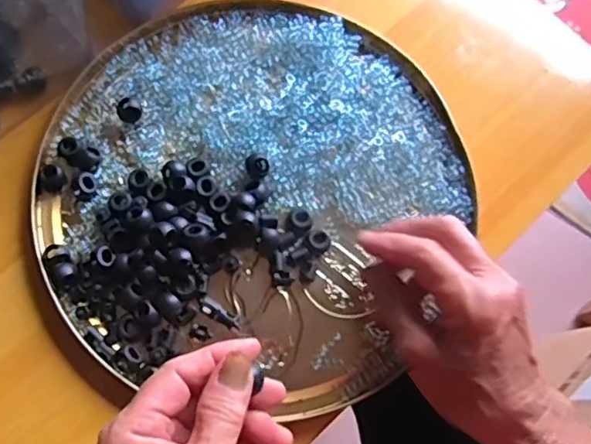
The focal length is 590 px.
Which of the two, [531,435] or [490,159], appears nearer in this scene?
[531,435]

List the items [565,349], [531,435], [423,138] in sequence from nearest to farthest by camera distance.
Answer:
[531,435] → [423,138] → [565,349]

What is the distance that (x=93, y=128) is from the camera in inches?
16.23

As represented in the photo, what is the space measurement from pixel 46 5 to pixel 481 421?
393 millimetres

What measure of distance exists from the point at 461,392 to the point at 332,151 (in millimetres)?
179

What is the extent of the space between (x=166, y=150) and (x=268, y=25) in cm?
12.3

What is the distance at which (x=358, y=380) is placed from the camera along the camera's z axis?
0.388m

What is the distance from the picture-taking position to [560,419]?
0.341 m

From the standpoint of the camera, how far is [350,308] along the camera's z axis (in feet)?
1.325

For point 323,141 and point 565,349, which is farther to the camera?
point 565,349

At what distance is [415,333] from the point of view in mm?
343

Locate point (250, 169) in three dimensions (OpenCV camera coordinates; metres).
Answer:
(-0.031, -0.036, 0.407)

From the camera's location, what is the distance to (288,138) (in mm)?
421

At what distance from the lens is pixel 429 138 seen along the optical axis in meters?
0.439

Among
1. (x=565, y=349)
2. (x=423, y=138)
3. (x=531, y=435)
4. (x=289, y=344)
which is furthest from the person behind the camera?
(x=565, y=349)

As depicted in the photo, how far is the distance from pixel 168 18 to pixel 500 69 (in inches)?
9.95

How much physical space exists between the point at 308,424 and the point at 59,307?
176 millimetres

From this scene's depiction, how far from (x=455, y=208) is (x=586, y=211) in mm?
675

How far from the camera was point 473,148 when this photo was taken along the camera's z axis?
46.0 centimetres

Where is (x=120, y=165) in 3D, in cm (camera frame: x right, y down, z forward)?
(-12.3, -4.0, 40.6)

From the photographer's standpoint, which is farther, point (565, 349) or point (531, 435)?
point (565, 349)

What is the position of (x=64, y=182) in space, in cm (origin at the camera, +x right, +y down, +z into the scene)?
(-16.2, -2.8, 40.0)

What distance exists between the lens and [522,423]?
0.327 meters
